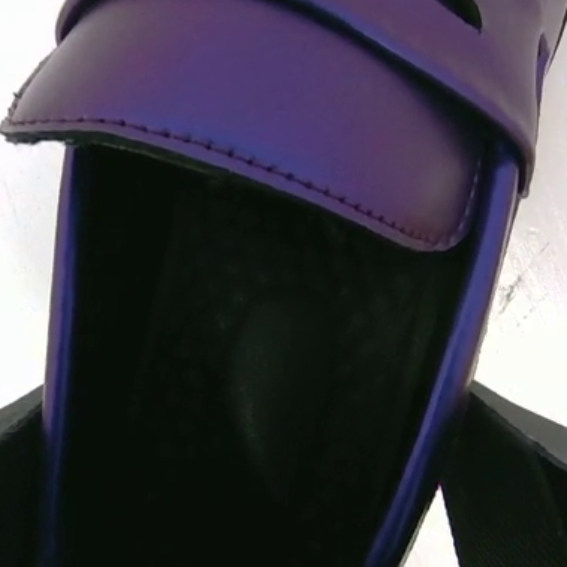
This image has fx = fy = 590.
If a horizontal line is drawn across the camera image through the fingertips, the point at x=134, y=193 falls above it.
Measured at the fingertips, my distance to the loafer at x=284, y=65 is 0.09 m.
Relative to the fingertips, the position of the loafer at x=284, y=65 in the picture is higher.
